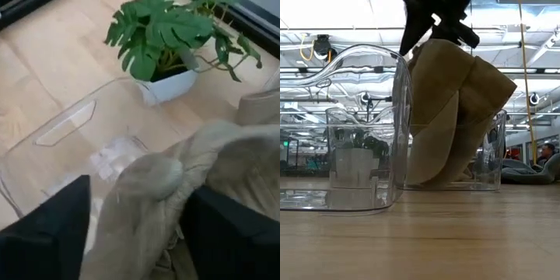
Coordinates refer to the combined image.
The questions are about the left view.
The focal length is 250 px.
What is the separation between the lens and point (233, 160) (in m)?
0.12

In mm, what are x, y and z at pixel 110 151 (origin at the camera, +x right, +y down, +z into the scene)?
(-40, 16, 330)

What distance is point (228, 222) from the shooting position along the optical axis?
0.225ft

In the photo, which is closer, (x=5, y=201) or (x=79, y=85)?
(x=5, y=201)

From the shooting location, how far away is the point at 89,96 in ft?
1.19

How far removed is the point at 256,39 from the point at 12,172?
412mm

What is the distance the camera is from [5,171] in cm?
31.1

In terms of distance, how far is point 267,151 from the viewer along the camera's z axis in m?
0.12

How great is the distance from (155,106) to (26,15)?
297mm

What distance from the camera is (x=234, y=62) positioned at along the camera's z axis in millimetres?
394

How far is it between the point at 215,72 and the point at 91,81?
0.18 m

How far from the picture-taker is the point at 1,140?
0.33 meters

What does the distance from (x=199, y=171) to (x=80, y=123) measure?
0.28 meters

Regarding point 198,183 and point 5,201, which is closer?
point 198,183

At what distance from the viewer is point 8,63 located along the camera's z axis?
0.39 m

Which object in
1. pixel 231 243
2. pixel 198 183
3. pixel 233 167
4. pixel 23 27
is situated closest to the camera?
pixel 231 243

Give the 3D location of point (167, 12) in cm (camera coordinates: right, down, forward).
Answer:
(2.7, -12.8, 25.6)

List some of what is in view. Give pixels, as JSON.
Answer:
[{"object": "crown", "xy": [156, 178]}]
